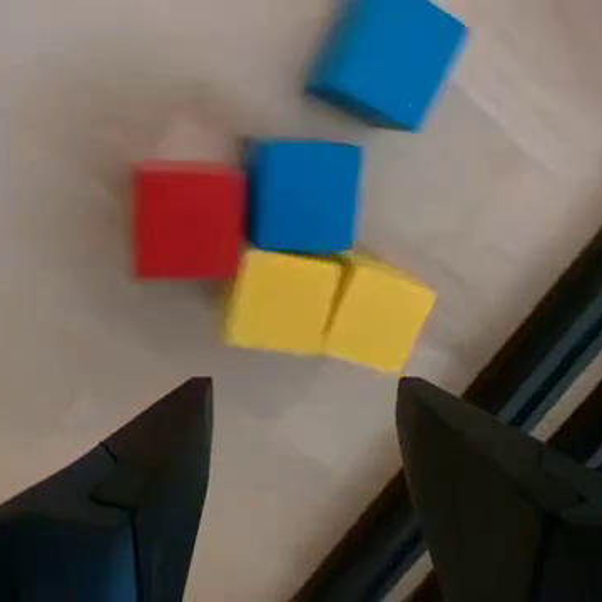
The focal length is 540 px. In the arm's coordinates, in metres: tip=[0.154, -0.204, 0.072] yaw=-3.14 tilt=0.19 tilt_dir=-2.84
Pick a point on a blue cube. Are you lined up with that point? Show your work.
Blue cube: at (305, 194)
Going straight down, the gripper lands at: (256, 316)
Gap right in the image: about 0.014 m
Gap up in the image: about 0.035 m
Image right, in the arm's axes = (cos(yaw), sin(yaw)) = (cos(-3.14), sin(-3.14)) = (-1.000, -0.002)
Image up, in the arm's axes = (-sin(yaw), cos(yaw)) = (0.002, -1.000)
Move = gap right * image right + gap up * image up = 0.014 * (-1.000, -0.002) + 0.035 * (0.002, -1.000) = (-0.014, -0.035) m
Target = tip + move = (0.154, -0.204) + (-0.014, -0.035) = (0.140, -0.239) m
Distance to move = sqrt((-0.014)^2 + (-0.035)^2) = 0.038 m
Lined up (within 0.02 m)? 0.038 >= 0.02, so no
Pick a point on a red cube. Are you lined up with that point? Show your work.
Red cube: at (188, 219)
Going straight down, the gripper lands at: (256, 316)
Gap right in the image: about -0.019 m
Gap up in the image: about 0.029 m
Image right, in the arm's axes = (cos(yaw), sin(yaw)) = (cos(-3.14), sin(-3.14)) = (-1.000, -0.002)
Image up, in the arm's axes = (-sin(yaw), cos(yaw)) = (0.002, -1.000)
Move = gap right * image right + gap up * image up = -0.019 * (-1.000, -0.002) + 0.029 * (0.002, -1.000) = (0.019, -0.029) m
Target = tip + move = (0.154, -0.204) + (0.019, -0.029) = (0.173, -0.233) m
Distance to move = sqrt(0.019^2 + (-0.029)^2) = 0.035 m
Lined up (within 0.02 m)? 0.035 >= 0.02, so no
